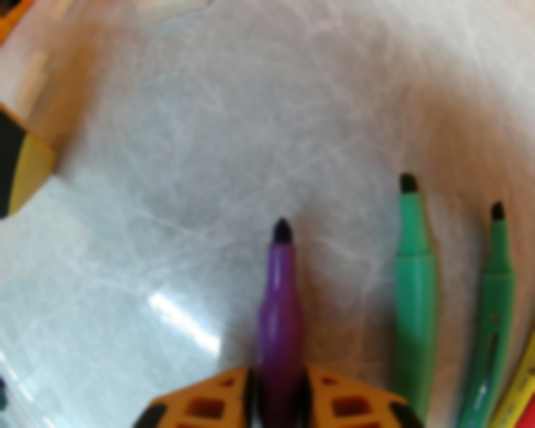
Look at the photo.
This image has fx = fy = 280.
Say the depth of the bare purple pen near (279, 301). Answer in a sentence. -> It's 0.080 m away.
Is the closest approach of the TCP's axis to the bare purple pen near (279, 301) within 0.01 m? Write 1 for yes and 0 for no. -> 0
